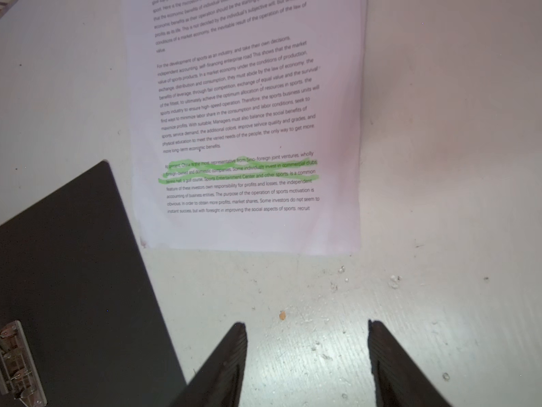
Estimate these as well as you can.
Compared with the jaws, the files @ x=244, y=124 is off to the left.
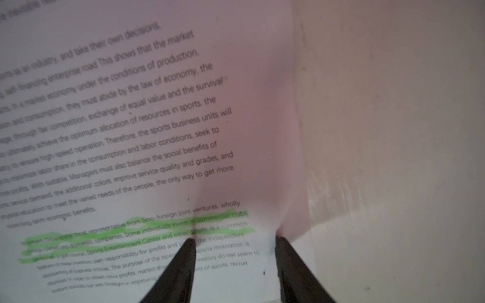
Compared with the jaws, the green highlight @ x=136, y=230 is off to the left.
